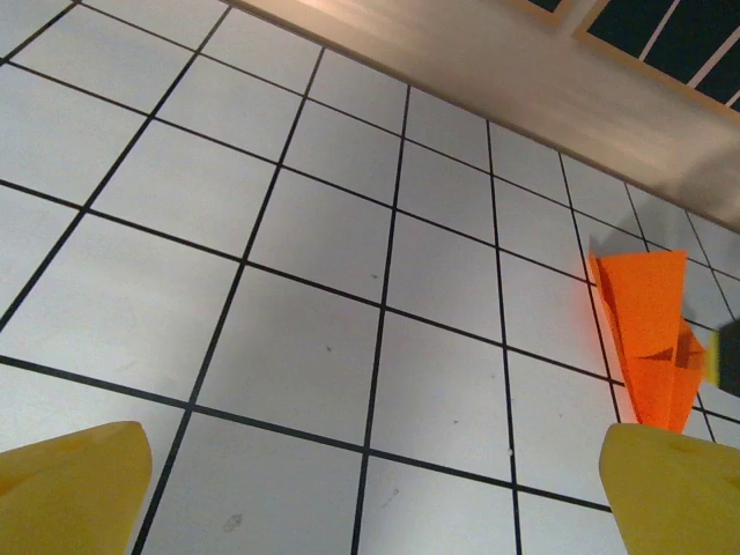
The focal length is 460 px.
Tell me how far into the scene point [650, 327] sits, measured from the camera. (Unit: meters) About 0.376 meters.
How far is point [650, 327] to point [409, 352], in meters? About 0.217 meters.
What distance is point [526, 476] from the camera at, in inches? About 11.4 inches.
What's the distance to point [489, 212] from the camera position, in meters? About 0.428 meters.
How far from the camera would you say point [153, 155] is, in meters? About 0.319 meters.
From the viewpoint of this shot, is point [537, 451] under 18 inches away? Yep.
